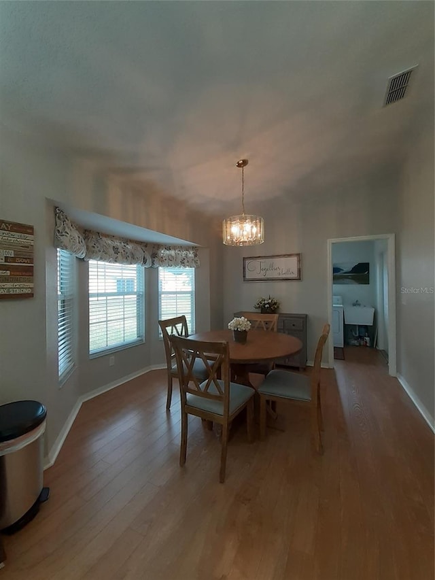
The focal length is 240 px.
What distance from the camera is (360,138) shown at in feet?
8.06

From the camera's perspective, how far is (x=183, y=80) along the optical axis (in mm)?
1497

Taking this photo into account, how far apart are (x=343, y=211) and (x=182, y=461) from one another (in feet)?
13.1

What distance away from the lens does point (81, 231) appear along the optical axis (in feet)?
9.21

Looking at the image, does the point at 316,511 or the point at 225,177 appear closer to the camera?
the point at 316,511

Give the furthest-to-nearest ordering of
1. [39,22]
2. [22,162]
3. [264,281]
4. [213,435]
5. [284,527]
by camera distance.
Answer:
[264,281]
[213,435]
[22,162]
[284,527]
[39,22]

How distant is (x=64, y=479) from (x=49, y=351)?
919 millimetres

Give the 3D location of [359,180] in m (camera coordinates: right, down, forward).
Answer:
(2.04, -1.58, 3.46)

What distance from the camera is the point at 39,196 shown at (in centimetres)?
180

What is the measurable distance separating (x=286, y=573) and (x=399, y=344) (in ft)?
10.8

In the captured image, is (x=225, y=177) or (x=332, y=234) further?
(x=332, y=234)

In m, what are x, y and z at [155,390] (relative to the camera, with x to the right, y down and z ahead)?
(-0.81, 1.32, 3.14)

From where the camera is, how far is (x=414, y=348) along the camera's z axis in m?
2.74

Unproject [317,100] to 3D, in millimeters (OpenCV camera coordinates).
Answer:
(764, -1446, 1831)

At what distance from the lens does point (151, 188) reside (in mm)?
2900

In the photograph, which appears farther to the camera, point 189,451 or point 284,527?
point 189,451

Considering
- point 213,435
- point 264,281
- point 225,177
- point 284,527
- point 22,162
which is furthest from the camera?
point 264,281

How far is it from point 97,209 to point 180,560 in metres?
2.60

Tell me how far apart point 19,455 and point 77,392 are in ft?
5.09

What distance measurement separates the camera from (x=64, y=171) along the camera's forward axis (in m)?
2.01

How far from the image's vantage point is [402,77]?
1715mm

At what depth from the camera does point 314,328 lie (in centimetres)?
404

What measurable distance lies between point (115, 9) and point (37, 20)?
1.18 ft
